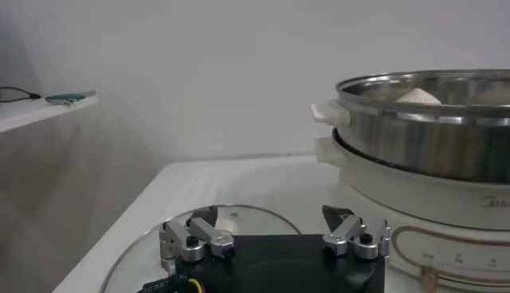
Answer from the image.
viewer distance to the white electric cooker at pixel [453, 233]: 26.4 centimetres
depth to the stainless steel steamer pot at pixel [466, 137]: 23.2 centimetres
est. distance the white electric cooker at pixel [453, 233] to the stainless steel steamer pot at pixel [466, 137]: 10.2 centimetres
